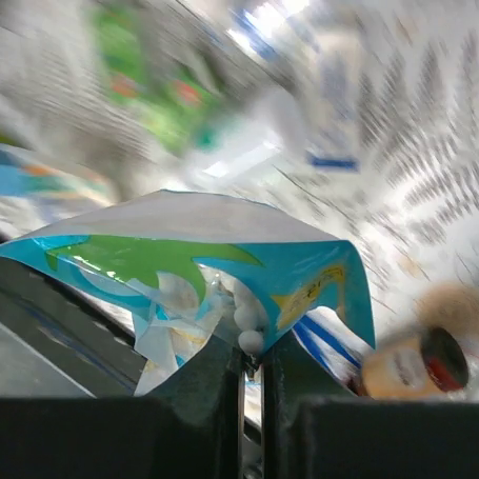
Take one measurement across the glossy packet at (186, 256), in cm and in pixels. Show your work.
Real size: about 3.1 cm
Endpoints: (172, 313), (202, 193)
Size in pixels = sqrt((202 - 172)^2 + (313 - 193)^2) = 124 px
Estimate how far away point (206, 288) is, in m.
0.10
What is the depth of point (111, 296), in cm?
11.3
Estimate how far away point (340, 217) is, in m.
0.31
